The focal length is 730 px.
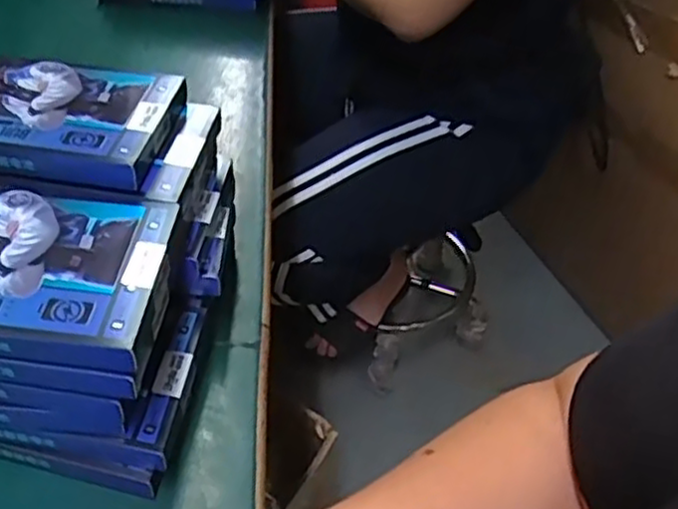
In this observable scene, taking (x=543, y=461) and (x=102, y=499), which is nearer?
(x=543, y=461)

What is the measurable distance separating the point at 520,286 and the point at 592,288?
0.375 feet

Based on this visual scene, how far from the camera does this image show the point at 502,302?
52.91 inches

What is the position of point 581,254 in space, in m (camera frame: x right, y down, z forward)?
(0.398, 0.002, 1.286)

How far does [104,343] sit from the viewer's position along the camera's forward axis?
0.956 feet

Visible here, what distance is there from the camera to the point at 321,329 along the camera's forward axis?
3.942ft

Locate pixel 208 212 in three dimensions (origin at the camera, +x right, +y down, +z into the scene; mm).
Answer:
(-75, -24, 411)

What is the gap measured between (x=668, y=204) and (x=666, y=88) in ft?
0.640

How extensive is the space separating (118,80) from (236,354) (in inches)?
6.83

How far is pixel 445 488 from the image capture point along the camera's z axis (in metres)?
0.294

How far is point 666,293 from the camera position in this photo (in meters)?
1.231

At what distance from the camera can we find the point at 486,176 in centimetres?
104.4

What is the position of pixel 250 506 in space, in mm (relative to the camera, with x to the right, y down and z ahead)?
(-44, 124, 351)

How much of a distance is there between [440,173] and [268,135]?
448mm

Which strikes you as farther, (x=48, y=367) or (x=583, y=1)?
(x=583, y=1)

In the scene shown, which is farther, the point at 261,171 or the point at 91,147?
the point at 261,171

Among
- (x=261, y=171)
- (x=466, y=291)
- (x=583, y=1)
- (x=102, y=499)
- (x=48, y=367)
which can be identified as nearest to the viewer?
(x=48, y=367)

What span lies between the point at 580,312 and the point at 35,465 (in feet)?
3.784

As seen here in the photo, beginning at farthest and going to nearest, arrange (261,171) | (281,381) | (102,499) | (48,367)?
(281,381) > (261,171) > (102,499) > (48,367)

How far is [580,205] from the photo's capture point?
48.91 inches

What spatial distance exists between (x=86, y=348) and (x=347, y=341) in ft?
3.153

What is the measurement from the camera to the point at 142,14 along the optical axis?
74.4 cm

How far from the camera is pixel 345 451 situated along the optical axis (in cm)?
124.5
